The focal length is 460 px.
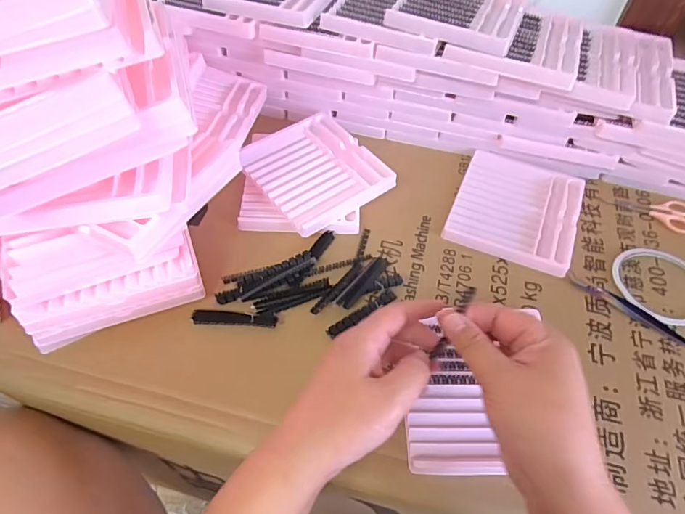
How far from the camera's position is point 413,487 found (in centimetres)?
36.7

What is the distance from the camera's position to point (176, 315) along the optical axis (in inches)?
16.91

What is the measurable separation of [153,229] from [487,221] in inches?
13.80

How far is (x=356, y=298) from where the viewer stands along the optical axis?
44.6 cm

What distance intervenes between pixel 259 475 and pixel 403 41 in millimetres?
432

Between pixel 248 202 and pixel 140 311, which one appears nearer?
pixel 140 311

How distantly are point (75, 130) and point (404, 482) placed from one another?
0.341 meters

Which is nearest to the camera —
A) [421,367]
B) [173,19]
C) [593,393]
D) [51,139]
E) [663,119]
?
[51,139]

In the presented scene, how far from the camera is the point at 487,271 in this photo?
48.1 centimetres

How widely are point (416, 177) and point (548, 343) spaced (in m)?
0.317

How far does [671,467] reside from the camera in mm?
362

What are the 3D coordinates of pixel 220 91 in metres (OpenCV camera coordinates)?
(-0.147, -0.200, 0.550)

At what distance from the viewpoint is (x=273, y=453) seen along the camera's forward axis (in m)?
0.274

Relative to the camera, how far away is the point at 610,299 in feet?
1.499

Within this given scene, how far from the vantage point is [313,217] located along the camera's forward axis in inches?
19.26

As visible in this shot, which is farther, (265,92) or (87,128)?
(265,92)

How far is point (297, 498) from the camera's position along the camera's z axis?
265 millimetres

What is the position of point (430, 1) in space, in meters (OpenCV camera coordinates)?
(0.099, -0.286, 0.511)

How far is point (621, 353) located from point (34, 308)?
0.513 metres

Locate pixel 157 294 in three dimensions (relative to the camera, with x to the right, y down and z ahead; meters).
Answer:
(-0.163, 0.033, 0.402)

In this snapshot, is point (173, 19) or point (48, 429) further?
point (173, 19)

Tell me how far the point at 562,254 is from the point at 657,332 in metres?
0.111

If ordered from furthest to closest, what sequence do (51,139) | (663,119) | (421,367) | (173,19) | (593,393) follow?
1. (173,19)
2. (663,119)
3. (593,393)
4. (421,367)
5. (51,139)
